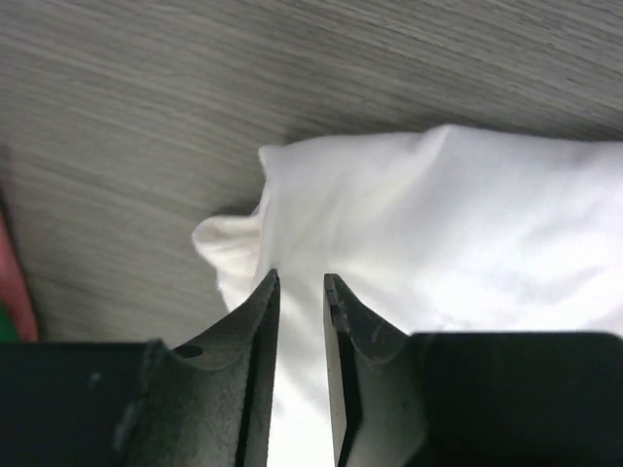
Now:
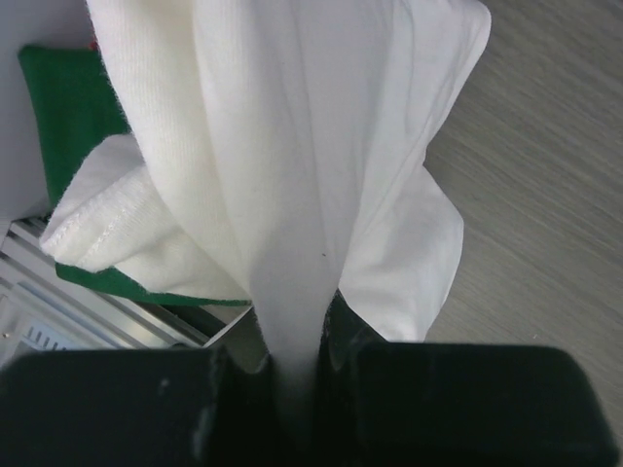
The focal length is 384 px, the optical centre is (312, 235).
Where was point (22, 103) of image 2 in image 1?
out of view
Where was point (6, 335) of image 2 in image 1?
out of view
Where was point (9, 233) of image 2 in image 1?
out of view
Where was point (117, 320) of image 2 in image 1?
out of view
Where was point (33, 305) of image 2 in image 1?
out of view
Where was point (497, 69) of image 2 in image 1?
out of view
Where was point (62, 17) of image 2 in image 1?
out of view
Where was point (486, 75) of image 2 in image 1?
out of view
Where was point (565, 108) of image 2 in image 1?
out of view
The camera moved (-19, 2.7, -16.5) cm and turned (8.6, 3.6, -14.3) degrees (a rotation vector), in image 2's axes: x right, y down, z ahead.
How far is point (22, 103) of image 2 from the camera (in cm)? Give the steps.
In image 1: out of view, so can't triangulate
Depth by eye ≈ 32.0 cm
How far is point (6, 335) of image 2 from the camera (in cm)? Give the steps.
In image 1: out of view, so can't triangulate
Depth by eye ≈ 44.1 cm
